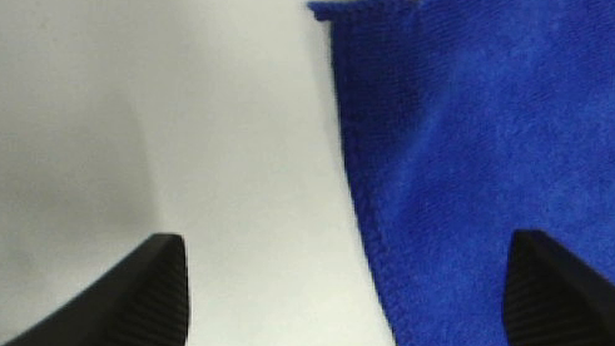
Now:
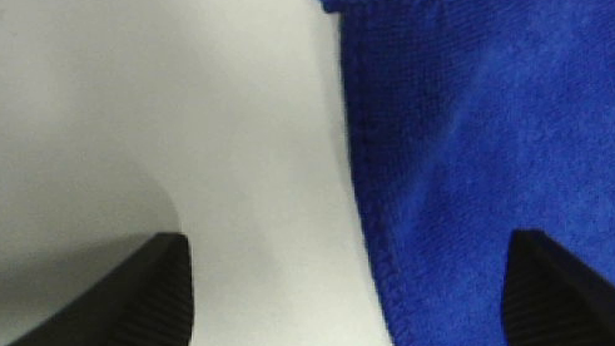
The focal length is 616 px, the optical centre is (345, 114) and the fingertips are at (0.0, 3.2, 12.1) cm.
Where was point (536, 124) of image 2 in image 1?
[512, 119]
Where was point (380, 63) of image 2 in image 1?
[365, 64]
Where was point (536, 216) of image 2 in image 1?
[516, 203]
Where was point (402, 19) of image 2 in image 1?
[383, 25]
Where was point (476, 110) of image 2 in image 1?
[455, 106]
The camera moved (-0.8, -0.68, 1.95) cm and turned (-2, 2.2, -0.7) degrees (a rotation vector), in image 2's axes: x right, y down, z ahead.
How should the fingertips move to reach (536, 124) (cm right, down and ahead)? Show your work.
Match in image 1: (512, 119)
Lens distortion: small
With the camera's turn undone = (512, 119) rotated by (2, -2.2, 0.7) degrees = (487, 99)
Shift in x = 487 - 536 = -49 px
Pixels from centre = 487 - 345 = 142 px
Depth = (focal length × move right - pixels from centre × move ahead) / shift = (616 × (-0.8) - 142 × 1.95) / (-49) = (-492.8 - 276.9) / (-49) = -769.7 / (-49) = 15.7 cm
Right of the camera = (x - centre x) × depth / focal length = (536 - 345) × 15.7 / 616 = 4.9 cm
Down from the camera = (y - centre y) × depth / focal length = (124 - 114) × 15.7 / 616 = 0.3 cm
From the fingertips = (right, down, depth) - fingertips = (4.9, 0.3, 15.7) - (0.0, 3.2, 12.1) = (4.9, -2.9, 3.6) cm
Between the fingers? no
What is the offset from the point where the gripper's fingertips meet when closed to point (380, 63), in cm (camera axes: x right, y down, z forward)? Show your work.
Match in image 1: (365, 64)
Lens distortion: small
With the camera's turn undone = (365, 64) rotated by (2, -2.2, 0.7) degrees = (342, 42)
Shift in x = 342 - 380 = -38 px
Pixels from centre = 342 - 345 = -3 px
Depth = (focal length × move right - pixels from centre × move ahead) / shift = (616 × (-0.8) - (-3) × 1.95) / (-38) = (-492.8 - (-5.85)) / (-38) = -486.95 / (-38) = 12.8 cm
Right of the camera = (x - centre x) × depth / focal length = (380 - 345) × 12.8 / 616 = 0.7 cm
Down from the camera = (y - centre y) × depth / focal length = (63 - 114) × 12.8 / 616 = -1.1 cm
From the fingertips = (right, down, depth) - fingertips = (0.7, -1.1, 12.8) - (0.0, 3.2, 12.1) = (0.7, -4.3, 0.7) cm
Between the fingers? no
